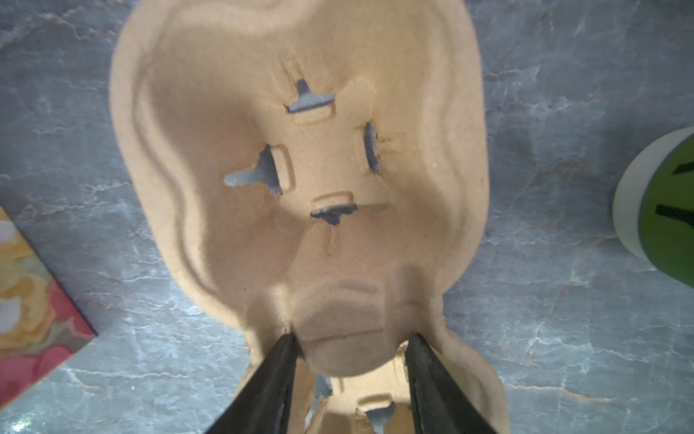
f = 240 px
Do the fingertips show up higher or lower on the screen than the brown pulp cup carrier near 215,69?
The fingertips are lower in the image.

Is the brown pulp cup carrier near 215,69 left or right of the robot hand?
Left, I think.

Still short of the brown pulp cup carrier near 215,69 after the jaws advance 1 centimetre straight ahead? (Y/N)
Y

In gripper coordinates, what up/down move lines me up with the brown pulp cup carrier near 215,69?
Move the gripper 0.090 m up.

